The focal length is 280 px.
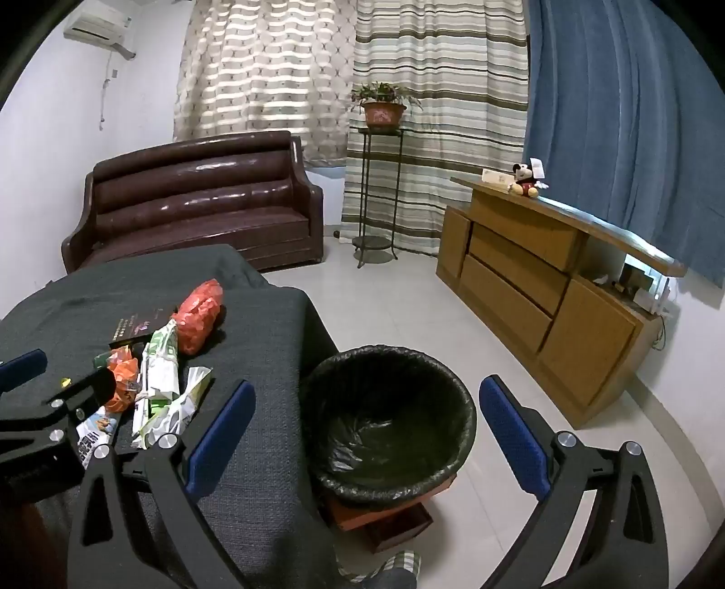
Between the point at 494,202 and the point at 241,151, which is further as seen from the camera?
the point at 241,151

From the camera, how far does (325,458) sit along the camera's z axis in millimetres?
354

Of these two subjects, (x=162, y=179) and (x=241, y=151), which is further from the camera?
(x=241, y=151)

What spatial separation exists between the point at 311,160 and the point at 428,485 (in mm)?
2350

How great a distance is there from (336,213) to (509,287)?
1.660m

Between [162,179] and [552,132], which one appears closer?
[552,132]

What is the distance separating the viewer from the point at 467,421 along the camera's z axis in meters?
0.302

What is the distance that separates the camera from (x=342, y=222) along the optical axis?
2281 millimetres

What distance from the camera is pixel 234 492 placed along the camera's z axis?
0.132m

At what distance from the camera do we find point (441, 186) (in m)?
1.830

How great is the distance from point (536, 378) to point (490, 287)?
0.493m

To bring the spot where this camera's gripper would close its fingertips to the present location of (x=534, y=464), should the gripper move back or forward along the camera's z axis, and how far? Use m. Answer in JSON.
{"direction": "back", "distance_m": 0.067}

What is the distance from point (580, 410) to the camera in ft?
2.449

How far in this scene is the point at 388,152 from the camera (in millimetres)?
1807

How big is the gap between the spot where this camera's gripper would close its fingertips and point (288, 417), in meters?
0.099

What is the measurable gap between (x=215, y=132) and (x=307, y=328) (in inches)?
90.96

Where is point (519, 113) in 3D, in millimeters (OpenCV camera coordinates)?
(1019, -1290, 1333)

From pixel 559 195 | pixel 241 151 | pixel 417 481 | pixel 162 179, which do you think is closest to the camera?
pixel 417 481

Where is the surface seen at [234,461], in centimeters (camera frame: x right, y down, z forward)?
(-8.9, 10.5, 15.2)

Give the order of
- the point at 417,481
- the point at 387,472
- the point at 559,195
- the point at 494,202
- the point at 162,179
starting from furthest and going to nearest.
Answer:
the point at 162,179 → the point at 559,195 → the point at 494,202 → the point at 387,472 → the point at 417,481

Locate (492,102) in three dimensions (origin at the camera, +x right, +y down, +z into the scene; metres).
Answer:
(0.849, -1.381, 1.377)

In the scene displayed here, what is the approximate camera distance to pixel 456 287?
5.256 ft

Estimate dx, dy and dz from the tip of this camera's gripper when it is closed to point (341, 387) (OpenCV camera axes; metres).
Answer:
(-0.041, 0.090, 0.291)

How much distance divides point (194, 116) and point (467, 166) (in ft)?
7.279

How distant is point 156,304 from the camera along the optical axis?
30.3 cm

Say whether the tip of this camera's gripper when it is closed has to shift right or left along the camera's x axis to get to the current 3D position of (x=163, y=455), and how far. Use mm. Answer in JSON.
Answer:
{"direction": "left", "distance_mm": 58}

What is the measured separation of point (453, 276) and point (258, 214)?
1.351 metres
